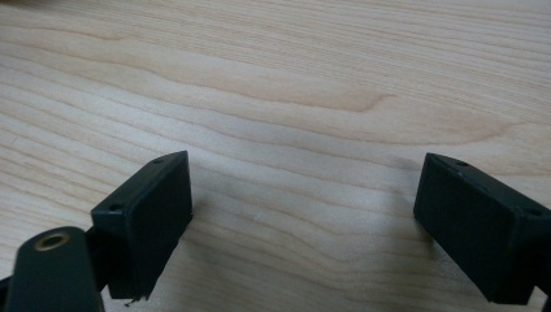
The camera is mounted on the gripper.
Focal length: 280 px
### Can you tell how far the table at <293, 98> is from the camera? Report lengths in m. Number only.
0.125

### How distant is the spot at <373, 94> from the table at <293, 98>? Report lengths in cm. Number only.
3.6

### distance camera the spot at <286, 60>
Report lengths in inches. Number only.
5.4

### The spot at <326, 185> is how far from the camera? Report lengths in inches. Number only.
4.2

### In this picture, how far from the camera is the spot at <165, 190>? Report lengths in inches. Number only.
2.9

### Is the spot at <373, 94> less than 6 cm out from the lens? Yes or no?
No.

